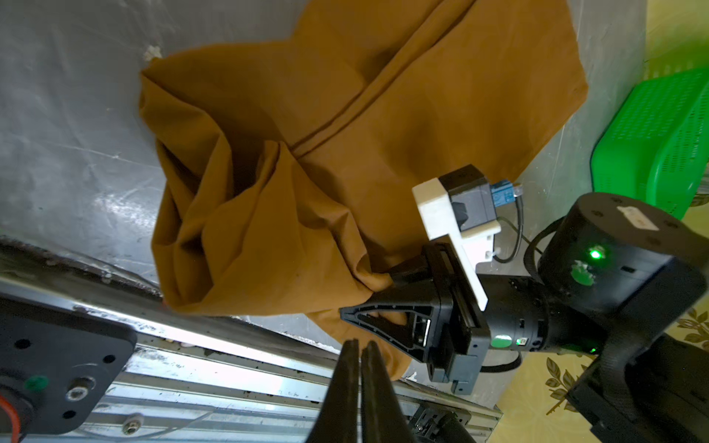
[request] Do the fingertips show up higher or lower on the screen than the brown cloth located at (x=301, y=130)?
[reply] The fingertips are lower in the 2D image.
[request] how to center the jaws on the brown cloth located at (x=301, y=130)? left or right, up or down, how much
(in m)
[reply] Jog 0.039 meters left and 0.059 meters up.
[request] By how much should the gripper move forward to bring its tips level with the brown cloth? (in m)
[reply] 0.121 meters more.
